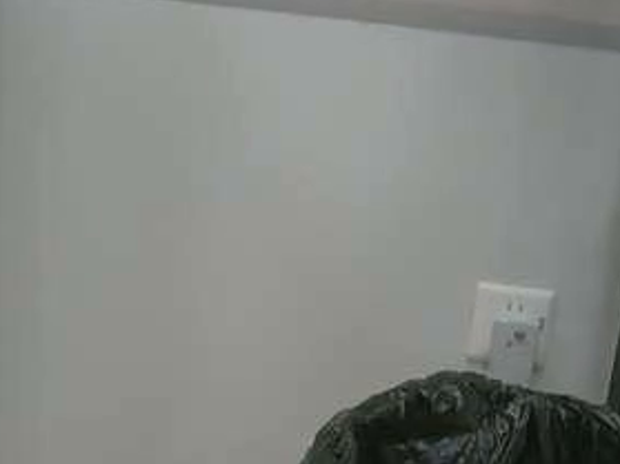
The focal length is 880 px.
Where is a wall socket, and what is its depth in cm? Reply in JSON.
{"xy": [507, 334], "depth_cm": 92.9}
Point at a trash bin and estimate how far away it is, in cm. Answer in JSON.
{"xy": [450, 454], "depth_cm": 26.0}
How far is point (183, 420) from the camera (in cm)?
97.4
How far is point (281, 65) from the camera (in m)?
0.91
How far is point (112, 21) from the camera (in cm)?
90.8
